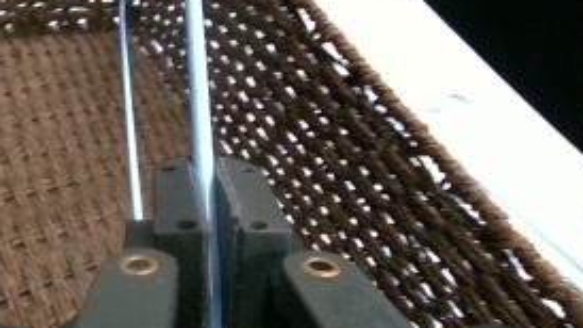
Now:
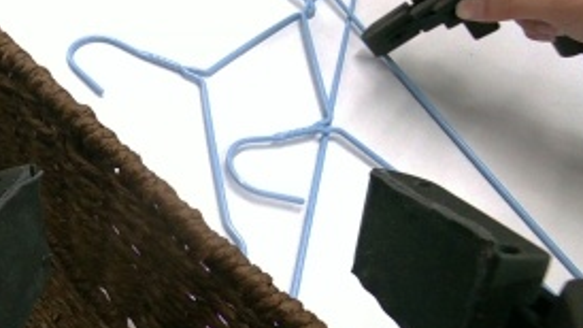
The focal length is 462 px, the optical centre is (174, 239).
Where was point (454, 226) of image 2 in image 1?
on the gripper
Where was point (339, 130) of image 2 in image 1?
hidden
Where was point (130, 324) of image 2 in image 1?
hidden
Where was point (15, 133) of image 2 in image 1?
[313, 129]
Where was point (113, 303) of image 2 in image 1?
hidden
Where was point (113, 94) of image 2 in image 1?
hidden
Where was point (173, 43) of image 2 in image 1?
hidden
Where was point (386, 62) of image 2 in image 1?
hidden
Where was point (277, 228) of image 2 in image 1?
hidden
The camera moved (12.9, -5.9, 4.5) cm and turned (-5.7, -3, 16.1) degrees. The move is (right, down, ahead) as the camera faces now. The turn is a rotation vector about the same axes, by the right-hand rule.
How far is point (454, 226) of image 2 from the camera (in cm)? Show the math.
Match in image 1: it moves with the camera, so can't triangulate
Estimated depth ≈ 8.3 cm
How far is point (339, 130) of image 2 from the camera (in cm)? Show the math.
Match in image 1: hidden, so can't triangulate
Estimated depth ≈ 34.0 cm
